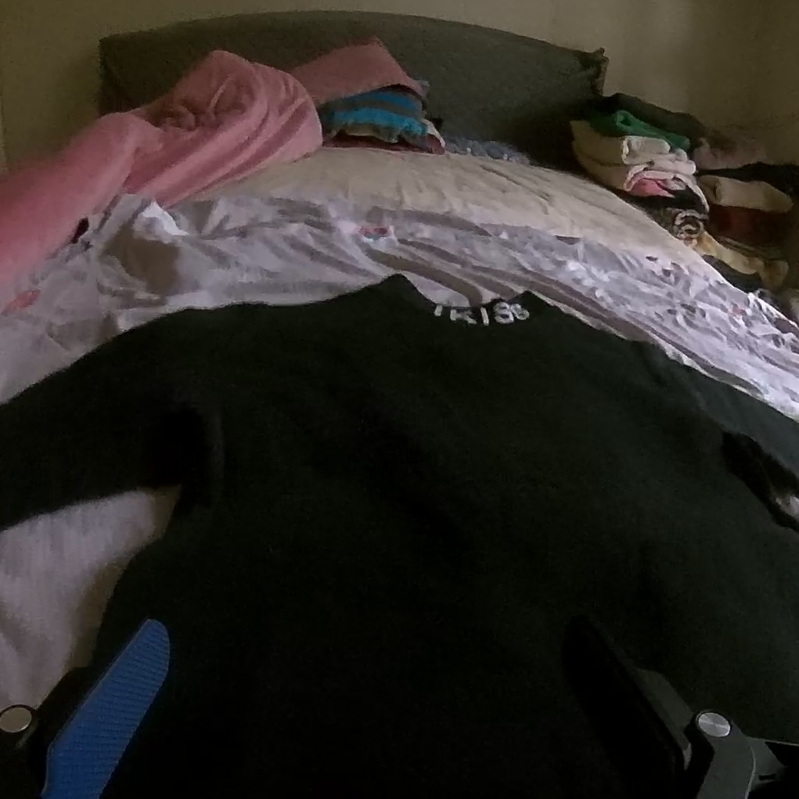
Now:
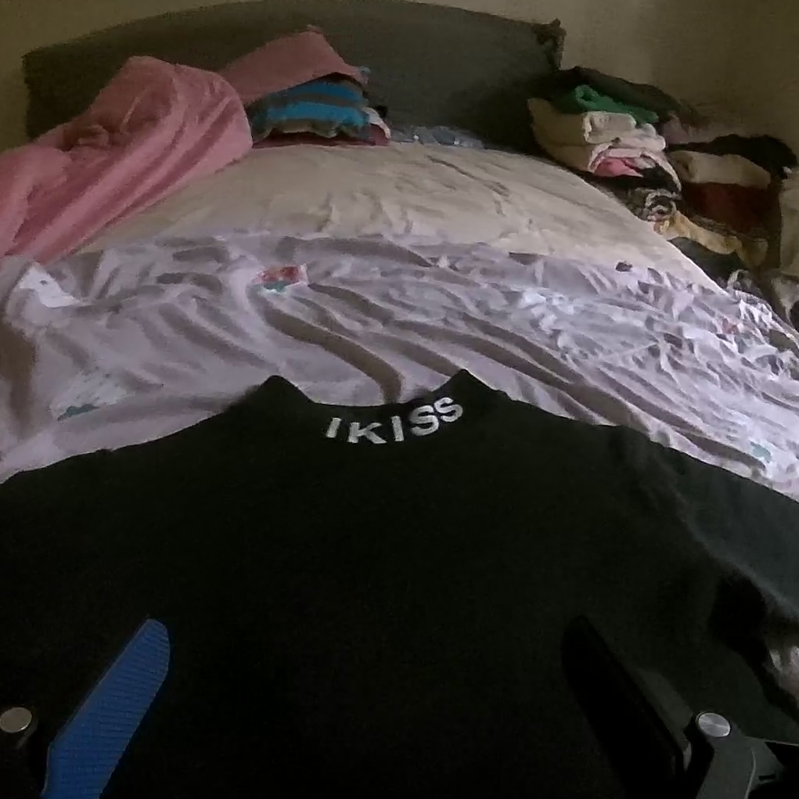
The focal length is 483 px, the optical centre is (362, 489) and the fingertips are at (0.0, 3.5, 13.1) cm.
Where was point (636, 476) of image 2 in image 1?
[655, 371]
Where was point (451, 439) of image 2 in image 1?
[521, 329]
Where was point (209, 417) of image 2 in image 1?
[344, 294]
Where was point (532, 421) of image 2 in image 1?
[578, 327]
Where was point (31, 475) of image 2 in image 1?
[195, 313]
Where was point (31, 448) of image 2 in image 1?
[194, 299]
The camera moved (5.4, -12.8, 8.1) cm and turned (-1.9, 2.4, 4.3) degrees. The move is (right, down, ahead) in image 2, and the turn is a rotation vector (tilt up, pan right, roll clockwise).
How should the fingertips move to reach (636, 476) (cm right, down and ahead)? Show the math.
Match in image 1: (655, 371)
Lens distortion: too large to triangulate
Depth by eye ~ 28.3 cm
Right of the camera ~ 18.2 cm
Down from the camera ~ -0.8 cm
From the fingertips = (right, down, depth) - fingertips = (18.2, -0.8, 28.3) - (0.0, 3.5, 13.1) = (18.2, -4.3, 15.2) cm
Between the fingers? no
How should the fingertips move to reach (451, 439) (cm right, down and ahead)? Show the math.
Match in image 1: (521, 329)
Lens distortion: too large to triangulate
Depth by eye ~ 29.7 cm
Right of the camera = (x - centre x) * depth / focal length = (451 - 362) * 29.7 / 483 = 5.5 cm
Down from the camera = (y - centre y) * depth / focal length = (439 - 489) * 29.7 / 483 = -3.1 cm
From the fingertips = (right, down, depth) - fingertips = (5.5, -3.1, 29.7) - (0.0, 3.5, 13.1) = (5.5, -6.6, 16.6) cm
Between the fingers? no
